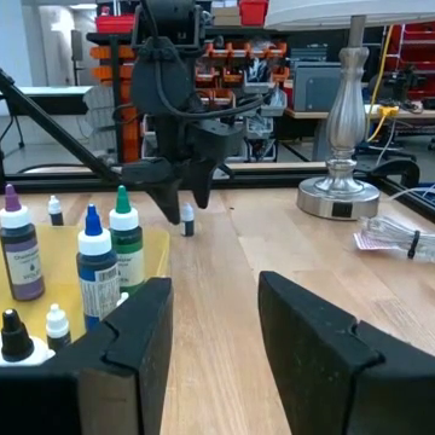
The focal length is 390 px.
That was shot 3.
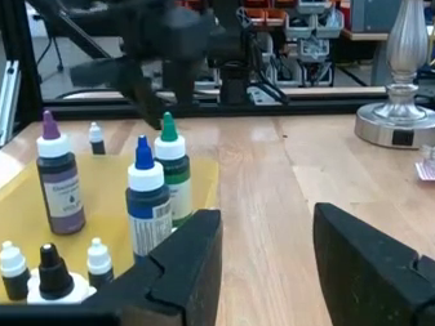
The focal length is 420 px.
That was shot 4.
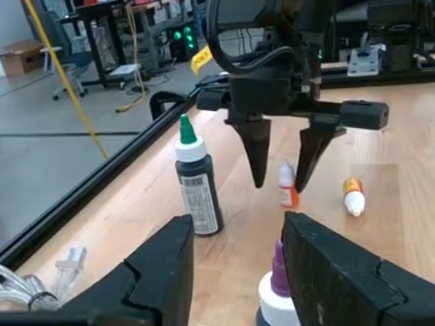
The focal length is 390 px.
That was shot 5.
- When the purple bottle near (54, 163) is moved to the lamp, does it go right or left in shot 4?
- Right
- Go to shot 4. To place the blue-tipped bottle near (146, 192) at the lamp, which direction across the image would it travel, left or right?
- Right
